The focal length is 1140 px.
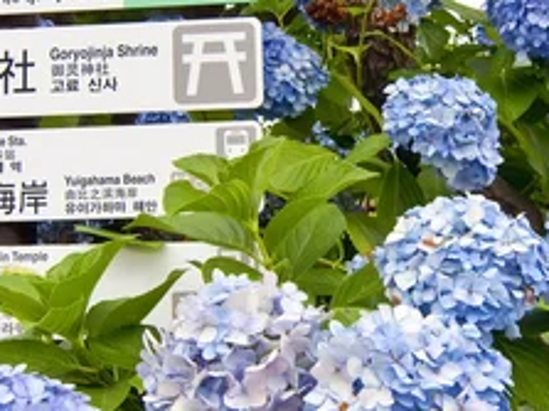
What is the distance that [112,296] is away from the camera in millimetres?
1791

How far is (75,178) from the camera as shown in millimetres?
1914

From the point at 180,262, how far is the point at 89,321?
544mm

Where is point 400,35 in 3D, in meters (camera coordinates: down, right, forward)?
(-0.31, 0.23, 2.03)

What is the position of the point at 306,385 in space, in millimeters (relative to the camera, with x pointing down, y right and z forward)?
(157, 29, 1004)

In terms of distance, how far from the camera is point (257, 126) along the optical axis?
1837mm

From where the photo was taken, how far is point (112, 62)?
1.91 m

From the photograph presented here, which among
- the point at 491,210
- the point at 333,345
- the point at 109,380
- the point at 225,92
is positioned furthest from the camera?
the point at 225,92

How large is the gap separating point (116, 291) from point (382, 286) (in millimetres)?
723

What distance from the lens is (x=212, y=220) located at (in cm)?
122

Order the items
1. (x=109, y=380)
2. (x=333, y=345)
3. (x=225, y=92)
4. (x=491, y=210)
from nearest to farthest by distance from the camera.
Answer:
1. (x=333, y=345)
2. (x=491, y=210)
3. (x=109, y=380)
4. (x=225, y=92)

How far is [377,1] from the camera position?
1928 mm

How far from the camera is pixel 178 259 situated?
180 centimetres

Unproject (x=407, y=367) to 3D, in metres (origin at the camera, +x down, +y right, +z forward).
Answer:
(0.13, 0.10, 0.90)

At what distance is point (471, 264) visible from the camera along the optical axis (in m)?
1.04

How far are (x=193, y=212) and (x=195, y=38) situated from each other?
70 centimetres

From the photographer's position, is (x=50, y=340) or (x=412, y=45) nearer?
(x=50, y=340)

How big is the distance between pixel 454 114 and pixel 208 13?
3.91 feet

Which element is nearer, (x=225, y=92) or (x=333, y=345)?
(x=333, y=345)

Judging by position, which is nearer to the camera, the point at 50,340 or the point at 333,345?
the point at 333,345

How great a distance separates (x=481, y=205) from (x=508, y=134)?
37.3 inches

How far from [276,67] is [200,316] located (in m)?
1.00

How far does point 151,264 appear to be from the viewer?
1791 millimetres
